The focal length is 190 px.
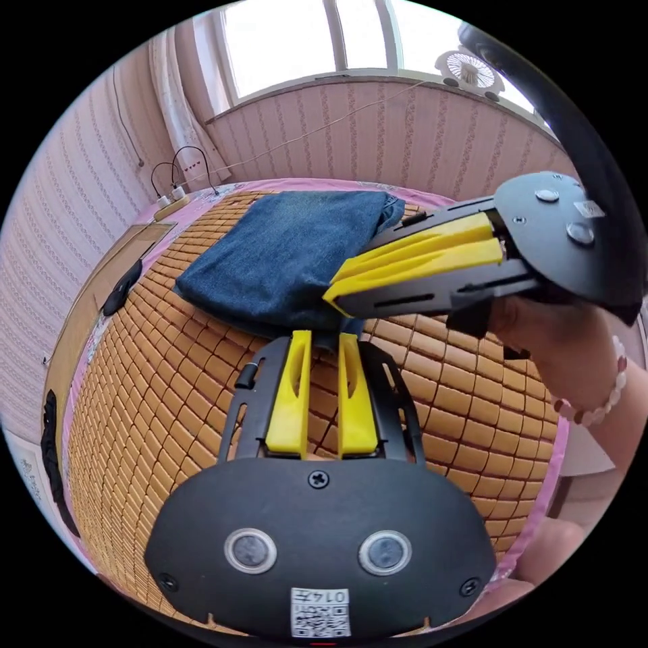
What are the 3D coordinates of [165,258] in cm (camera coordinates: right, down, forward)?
(-38.3, -17.1, 33.5)

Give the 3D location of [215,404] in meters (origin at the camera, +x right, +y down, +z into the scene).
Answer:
(-0.110, 0.073, 0.163)

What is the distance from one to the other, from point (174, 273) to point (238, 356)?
26.4cm

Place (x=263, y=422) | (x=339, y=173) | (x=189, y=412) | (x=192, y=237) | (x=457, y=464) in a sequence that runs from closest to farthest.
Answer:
(x=263, y=422), (x=457, y=464), (x=189, y=412), (x=192, y=237), (x=339, y=173)

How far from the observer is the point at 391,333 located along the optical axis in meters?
0.181

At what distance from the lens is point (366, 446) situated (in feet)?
0.200

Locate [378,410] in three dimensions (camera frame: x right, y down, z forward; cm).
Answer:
(2.1, 3.3, 7.3)

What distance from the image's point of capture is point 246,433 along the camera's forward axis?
6.2cm

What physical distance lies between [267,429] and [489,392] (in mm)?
193

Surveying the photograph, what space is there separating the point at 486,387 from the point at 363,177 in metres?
1.177

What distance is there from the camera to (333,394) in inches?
6.18

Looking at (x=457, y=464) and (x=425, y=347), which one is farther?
(x=425, y=347)

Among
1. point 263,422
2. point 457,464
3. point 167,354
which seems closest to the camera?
point 263,422

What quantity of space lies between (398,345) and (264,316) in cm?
12.7

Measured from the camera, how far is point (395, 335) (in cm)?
17.9

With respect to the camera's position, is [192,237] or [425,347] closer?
[425,347]

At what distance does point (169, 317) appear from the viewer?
23.1 cm

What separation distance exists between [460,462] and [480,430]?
35 mm

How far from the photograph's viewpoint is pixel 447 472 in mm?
112

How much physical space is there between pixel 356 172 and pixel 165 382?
1231 millimetres

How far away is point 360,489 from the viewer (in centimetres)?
4.3

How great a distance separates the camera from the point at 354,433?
6.5 centimetres
